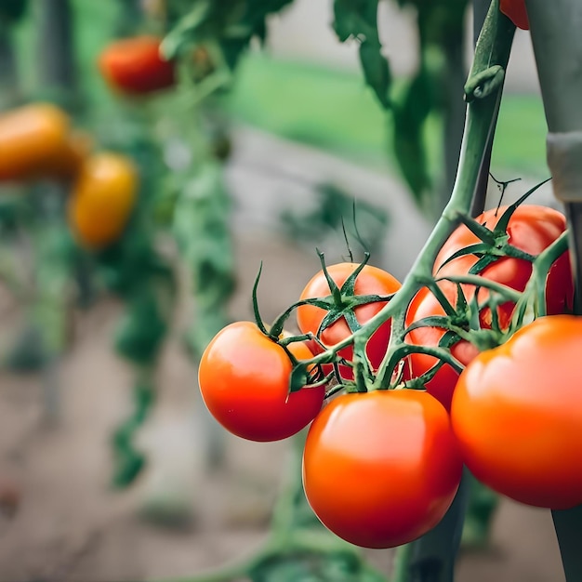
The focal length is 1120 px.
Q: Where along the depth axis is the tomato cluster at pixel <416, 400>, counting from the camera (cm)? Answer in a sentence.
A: The distance between the lens and the tomato cluster at pixel <416, 400> is 47.0 centimeters.
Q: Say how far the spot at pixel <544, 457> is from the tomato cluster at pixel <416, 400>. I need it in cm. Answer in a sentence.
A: The real-world distance between the spot at pixel <544, 457> and the tomato cluster at pixel <416, 400> is approximately 5.9 centimeters.
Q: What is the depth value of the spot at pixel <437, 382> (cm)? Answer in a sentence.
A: Relative to the camera, the spot at pixel <437, 382> sits at a depth of 50.1 centimeters.
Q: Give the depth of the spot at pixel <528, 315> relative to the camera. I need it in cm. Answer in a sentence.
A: The spot at pixel <528, 315> has a depth from the camera of 46.1 centimeters.
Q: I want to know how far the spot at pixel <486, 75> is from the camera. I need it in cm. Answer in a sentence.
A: The distance between the lens and the spot at pixel <486, 75> is 49.0 centimeters.
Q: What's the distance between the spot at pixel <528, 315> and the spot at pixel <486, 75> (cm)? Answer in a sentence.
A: Going straight from the spot at pixel <528, 315> to the spot at pixel <486, 75> covers 10.9 centimeters.
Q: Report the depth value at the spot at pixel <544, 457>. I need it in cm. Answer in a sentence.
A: The camera depth at the spot at pixel <544, 457> is 43.9 centimeters.
